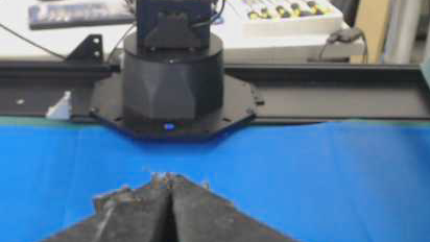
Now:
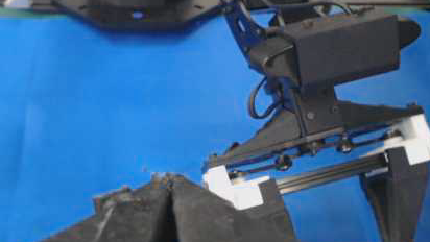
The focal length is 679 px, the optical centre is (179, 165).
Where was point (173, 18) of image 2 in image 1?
[203, 129]
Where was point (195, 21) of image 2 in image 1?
[223, 132]
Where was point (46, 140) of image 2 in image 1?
hidden
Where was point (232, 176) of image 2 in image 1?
out of view
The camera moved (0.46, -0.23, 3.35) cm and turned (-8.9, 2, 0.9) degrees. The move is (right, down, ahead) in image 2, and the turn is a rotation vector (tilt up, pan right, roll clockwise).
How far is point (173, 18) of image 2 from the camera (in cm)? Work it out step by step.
In image 1: (203, 129)
Lens distortion: small
Corrected for the turn = (203, 129) rotated by (8.9, -2, -0.9) degrees = (178, 21)
Shift in x = 178 - 173 = 5 px, too small to triangulate
Depth ~ 73.8 cm
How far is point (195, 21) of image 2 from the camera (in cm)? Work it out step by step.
In image 1: (223, 132)
Lens distortion: small
Corrected for the turn = (223, 132) rotated by (8.9, -2, -0.9) degrees = (198, 24)
Shift in x = 198 - 195 = 3 px, too small to triangulate
Depth ~ 75.6 cm
